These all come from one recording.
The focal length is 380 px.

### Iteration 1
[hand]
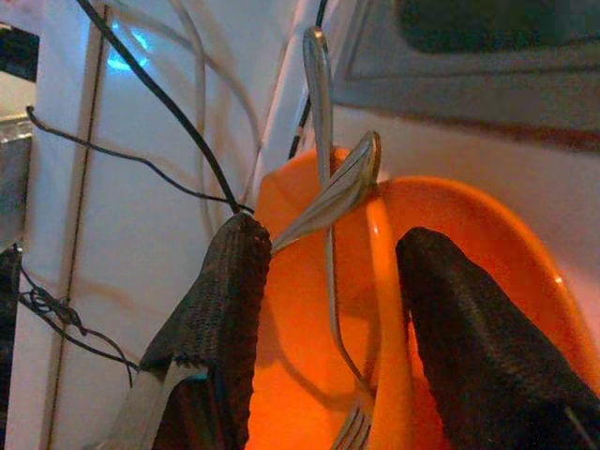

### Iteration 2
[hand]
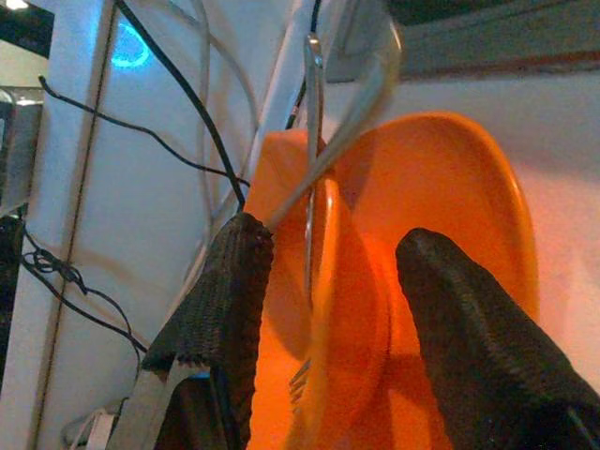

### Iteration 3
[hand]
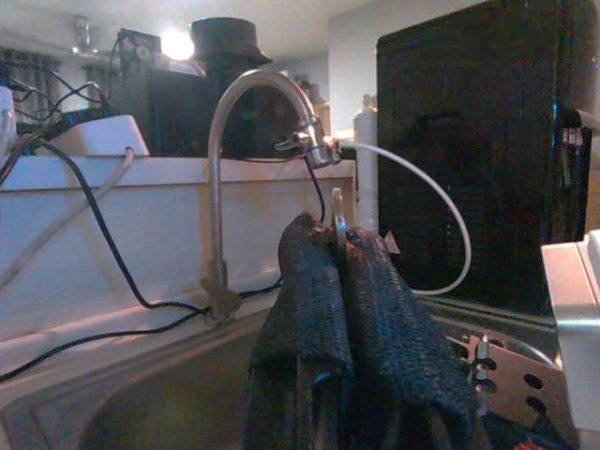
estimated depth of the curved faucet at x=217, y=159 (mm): 523
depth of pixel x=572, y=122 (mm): 524
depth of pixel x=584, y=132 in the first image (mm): 109
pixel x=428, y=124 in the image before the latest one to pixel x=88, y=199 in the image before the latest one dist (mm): 366
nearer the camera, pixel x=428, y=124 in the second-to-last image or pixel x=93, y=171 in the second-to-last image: pixel x=428, y=124 in the second-to-last image
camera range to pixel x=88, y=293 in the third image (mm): 469
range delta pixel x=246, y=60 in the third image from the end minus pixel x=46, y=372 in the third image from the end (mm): -59
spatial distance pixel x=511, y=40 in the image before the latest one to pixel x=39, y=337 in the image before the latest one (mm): 507
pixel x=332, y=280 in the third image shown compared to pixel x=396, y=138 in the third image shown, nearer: pixel x=332, y=280 in the third image shown
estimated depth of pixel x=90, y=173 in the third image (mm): 436
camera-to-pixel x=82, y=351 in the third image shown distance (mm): 461
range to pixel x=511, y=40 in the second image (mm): 148
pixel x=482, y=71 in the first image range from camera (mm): 157
